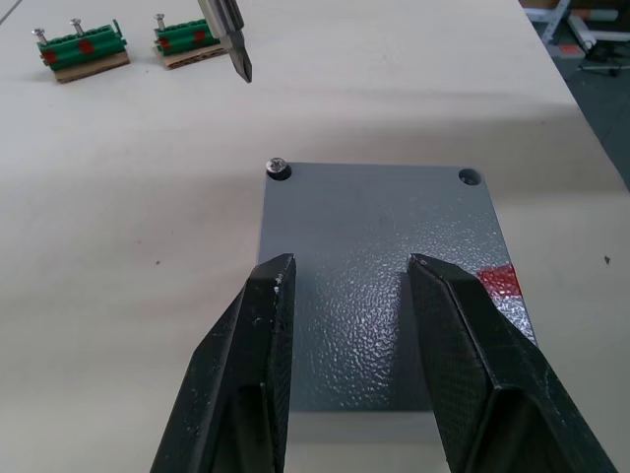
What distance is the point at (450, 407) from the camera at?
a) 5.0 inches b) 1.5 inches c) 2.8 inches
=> c
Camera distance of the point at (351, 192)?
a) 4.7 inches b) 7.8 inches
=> a
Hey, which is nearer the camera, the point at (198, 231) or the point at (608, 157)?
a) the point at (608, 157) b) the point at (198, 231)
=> b
